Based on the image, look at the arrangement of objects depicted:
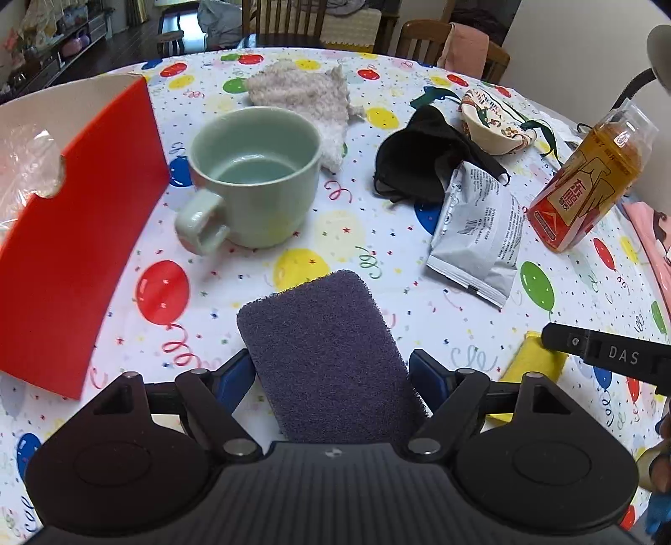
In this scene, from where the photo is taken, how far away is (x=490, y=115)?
0.372 metres

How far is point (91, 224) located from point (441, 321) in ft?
0.819

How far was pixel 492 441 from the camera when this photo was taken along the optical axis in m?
0.056

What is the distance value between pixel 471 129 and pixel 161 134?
0.361m

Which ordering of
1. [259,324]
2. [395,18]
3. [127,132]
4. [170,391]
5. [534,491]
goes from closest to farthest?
[534,491]
[170,391]
[259,324]
[127,132]
[395,18]

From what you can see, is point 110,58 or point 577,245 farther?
point 110,58

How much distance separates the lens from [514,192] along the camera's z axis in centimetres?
32.0

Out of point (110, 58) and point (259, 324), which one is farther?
point (110, 58)

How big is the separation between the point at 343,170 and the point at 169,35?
2.965 meters

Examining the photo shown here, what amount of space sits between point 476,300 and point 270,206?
172 millimetres

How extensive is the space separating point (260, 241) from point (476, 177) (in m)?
0.198

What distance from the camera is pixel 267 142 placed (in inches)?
8.61

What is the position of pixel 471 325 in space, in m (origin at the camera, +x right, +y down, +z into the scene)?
(0.106, 0.034, 0.223)

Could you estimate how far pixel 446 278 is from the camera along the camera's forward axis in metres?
0.240

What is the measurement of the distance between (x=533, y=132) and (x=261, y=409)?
0.493 metres

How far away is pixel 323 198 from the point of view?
26.3 cm

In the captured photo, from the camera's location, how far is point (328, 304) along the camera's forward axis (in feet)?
0.498

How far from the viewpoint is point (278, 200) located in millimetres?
176

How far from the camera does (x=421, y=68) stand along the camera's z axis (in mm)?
471

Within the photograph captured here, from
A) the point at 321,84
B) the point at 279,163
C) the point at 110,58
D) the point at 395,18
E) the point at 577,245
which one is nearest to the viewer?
the point at 279,163

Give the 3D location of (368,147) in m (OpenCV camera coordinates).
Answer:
(0.038, -0.139, 0.309)

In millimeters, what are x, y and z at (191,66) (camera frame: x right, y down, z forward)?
(-223, -339, 377)

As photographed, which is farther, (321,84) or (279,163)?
(321,84)
